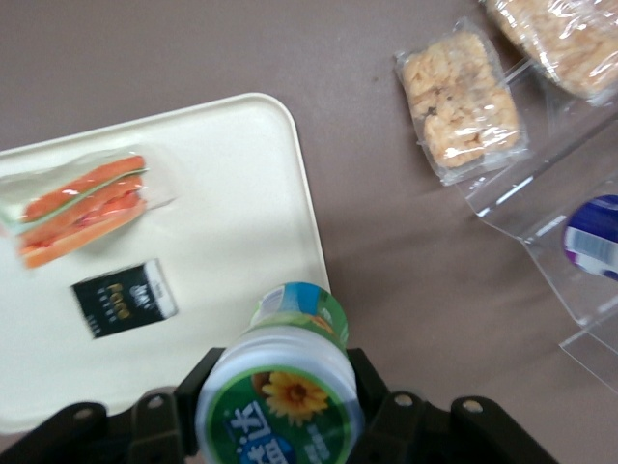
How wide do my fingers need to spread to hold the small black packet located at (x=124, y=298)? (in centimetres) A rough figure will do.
approximately 5 cm
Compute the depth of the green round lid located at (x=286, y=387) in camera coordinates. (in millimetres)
approximately 116 mm
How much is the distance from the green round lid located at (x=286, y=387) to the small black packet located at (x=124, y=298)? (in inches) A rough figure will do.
approximately 10 in
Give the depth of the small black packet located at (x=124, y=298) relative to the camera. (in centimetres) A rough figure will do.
approximately 32 cm
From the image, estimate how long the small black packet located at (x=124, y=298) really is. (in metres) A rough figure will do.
approximately 0.08 m
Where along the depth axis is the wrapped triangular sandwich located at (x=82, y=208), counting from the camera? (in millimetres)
approximately 274 mm
